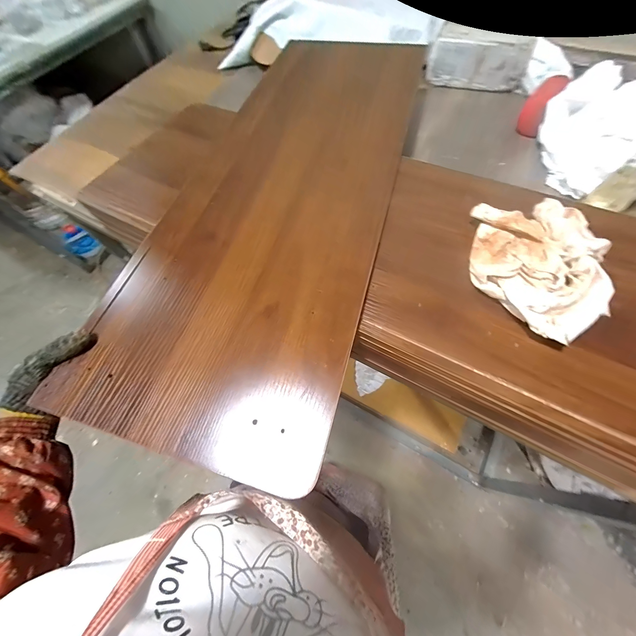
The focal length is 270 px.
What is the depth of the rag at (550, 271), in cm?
35.6
